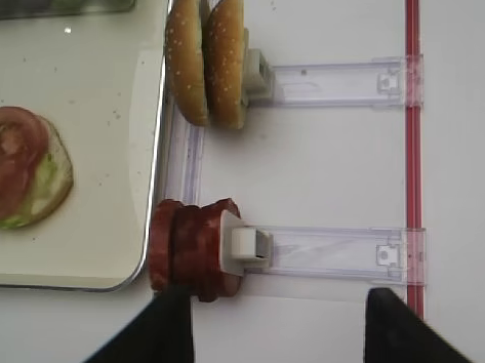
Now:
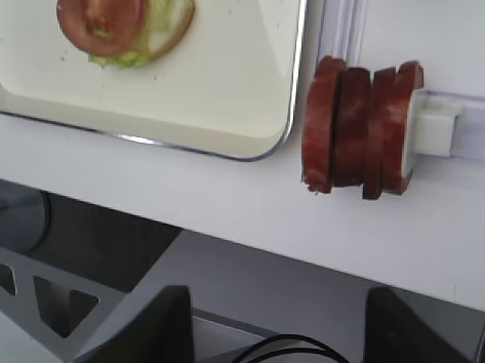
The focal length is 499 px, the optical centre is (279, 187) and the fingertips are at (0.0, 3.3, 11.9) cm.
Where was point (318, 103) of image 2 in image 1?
[158, 223]
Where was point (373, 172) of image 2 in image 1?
[201, 271]
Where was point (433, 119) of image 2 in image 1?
[241, 231]
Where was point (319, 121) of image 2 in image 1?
[159, 236]
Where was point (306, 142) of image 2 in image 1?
[150, 251]
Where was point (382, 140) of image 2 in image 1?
[205, 244]
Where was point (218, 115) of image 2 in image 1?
[86, 263]
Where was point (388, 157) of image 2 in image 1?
[210, 255]
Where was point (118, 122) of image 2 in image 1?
out of view
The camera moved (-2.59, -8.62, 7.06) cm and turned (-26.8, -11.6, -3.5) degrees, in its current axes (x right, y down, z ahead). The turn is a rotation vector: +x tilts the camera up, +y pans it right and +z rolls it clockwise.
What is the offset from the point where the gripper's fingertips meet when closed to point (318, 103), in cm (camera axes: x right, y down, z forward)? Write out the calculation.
Same point in image 1: (158, 223)
Lens distortion: small
Corrected for the turn = (158, 223) rotated by (26.8, 11.6, 3.5) degrees = (263, -25)
Parallax in y = -25 − 103 = -128 px
Pixels from centre = -25 − 187 = -212 px
Depth = (focal length × move down − pixels from centre × move ahead) ÷ parallax = (499 × (-8.62) − (-212) × 7.06) ÷ (-128) = (-4301.38 − (-1496.72)) ÷ (-128) = -2804.66 ÷ (-128) = 21.9 cm
Right of the camera = (x − centre x) × depth ÷ focal length = (318 − 279) × 21.9 ÷ 499 = 1.7 cm
Down from the camera = (y − centre y) × depth ÷ focal length = (103 − 187) × 21.9 ÷ 499 = -3.7 cm
Offset = (right, down, depth) − fingertips = (1.7, -3.7, 21.9) − (0.0, 3.3, 11.9) = (1.7, -7.0, 10.0) cm
Between the fingers? no
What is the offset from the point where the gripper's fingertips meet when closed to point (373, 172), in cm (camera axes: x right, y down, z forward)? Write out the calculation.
Same point in image 1: (201, 271)
Lens distortion: small
Corrected for the turn = (201, 271) rotated by (26.8, 11.6, 3.5) degrees = (306, 30)
Parallax in y = 30 − 172 = -142 px
Pixels from centre = 30 − 187 = -157 px
Depth = (focal length × move down − pixels from centre × move ahead) ÷ parallax = (499 × (-8.62) − (-157) × 7.06) ÷ (-142) = (-4301.38 − (-1108.42)) ÷ (-142) = -3192.96 ÷ (-142) = 22.5 cm
Right of the camera = (x − centre x) × depth ÷ focal length = (373 − 279) × 22.5 ÷ 499 = 4.2 cm
Down from the camera = (y − centre y) × depth ÷ focal length = (172 − 187) × 22.5 ÷ 499 = -0.7 cm
Offset = (right, down, depth) − fingertips = (4.2, -0.7, 22.5) − (0.0, 3.3, 11.9) = (4.2, -4.0, 10.6) cm
Between the fingers? no
